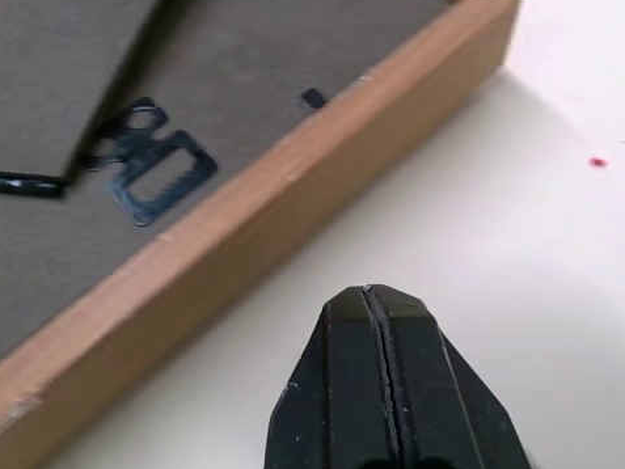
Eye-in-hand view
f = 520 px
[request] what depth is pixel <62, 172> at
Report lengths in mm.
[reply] That's 121 mm.
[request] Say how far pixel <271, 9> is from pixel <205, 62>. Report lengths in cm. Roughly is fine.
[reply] Around 3 cm, point to point.
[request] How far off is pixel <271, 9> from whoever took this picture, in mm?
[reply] Maybe 146 mm.
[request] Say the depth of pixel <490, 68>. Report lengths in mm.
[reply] It's roughly 135 mm from the lens.
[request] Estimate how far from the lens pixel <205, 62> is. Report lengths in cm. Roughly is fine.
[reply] It's roughly 14 cm from the lens.
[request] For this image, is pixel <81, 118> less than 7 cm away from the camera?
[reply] nope
